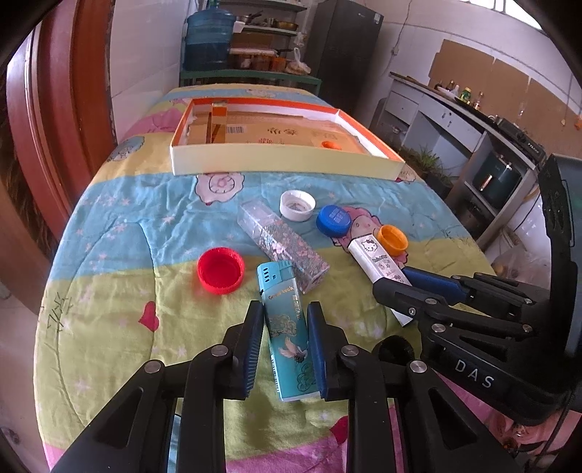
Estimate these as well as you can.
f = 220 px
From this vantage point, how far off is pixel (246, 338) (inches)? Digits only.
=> 3.4
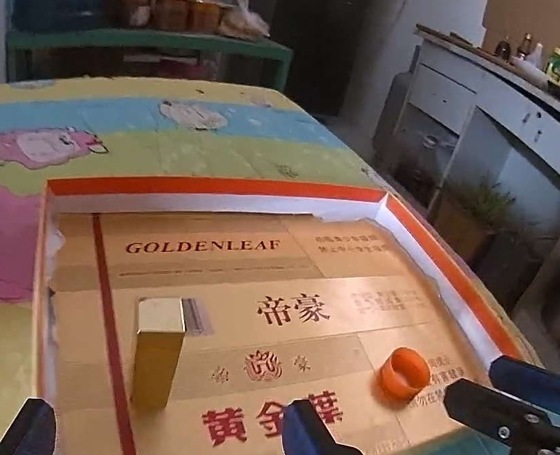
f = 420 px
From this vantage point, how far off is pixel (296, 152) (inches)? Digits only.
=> 20.0
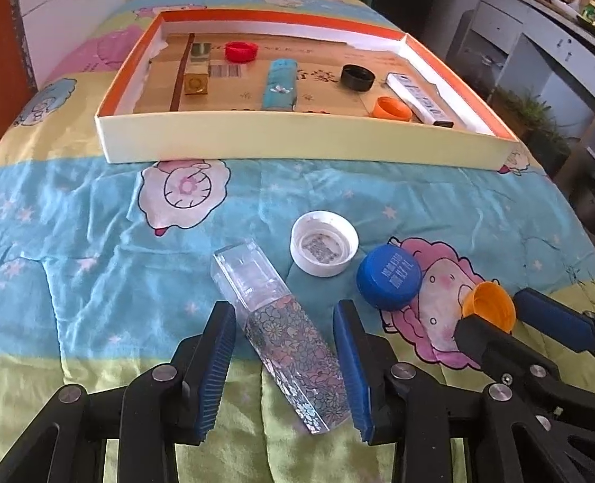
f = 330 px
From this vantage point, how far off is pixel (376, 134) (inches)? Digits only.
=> 7.4
